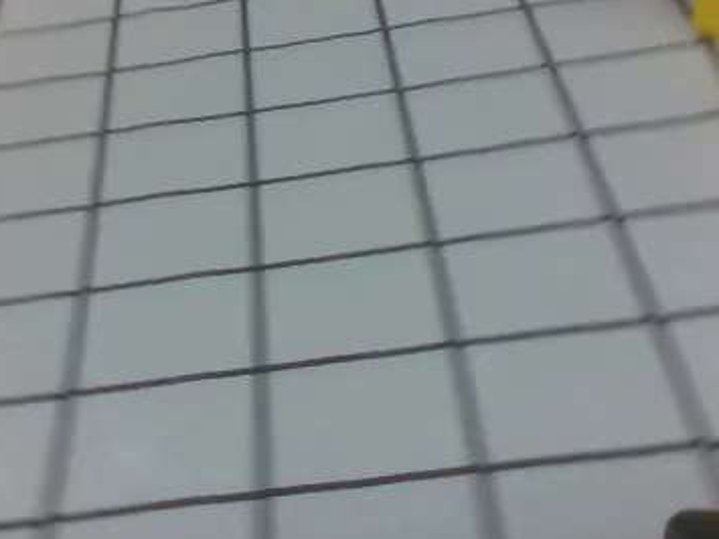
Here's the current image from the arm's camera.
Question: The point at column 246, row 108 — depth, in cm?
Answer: Approximately 39.2 centimetres

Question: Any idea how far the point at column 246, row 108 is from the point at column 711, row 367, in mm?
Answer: Approximately 171 millimetres

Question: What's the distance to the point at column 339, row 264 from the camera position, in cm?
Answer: Approximately 32.9 centimetres

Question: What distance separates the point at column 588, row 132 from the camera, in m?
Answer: Approximately 0.366 metres

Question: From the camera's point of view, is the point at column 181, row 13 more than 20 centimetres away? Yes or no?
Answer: Yes

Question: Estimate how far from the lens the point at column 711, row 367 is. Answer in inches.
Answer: Approximately 11.5 inches

